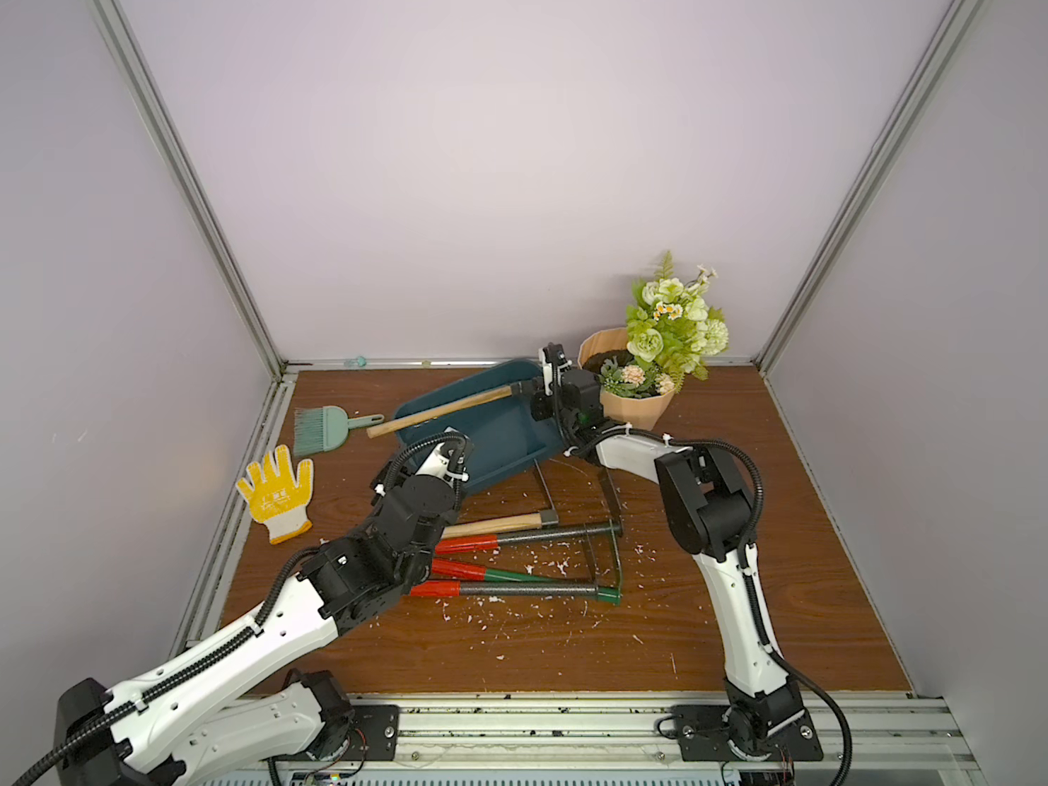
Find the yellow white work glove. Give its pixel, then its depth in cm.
(279, 500), 100.4 cm
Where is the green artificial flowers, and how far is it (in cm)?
(673, 336), 89.7 cm
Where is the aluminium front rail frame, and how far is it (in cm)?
(440, 736), 76.5 cm
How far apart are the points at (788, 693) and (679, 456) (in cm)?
33.4
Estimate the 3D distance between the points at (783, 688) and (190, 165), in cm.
121.5
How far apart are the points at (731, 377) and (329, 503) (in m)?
0.986
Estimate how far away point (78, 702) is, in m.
0.411
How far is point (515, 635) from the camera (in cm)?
84.1
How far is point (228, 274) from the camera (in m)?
1.040
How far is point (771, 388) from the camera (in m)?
1.251
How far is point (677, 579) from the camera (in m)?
0.902
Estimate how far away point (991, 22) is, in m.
0.711
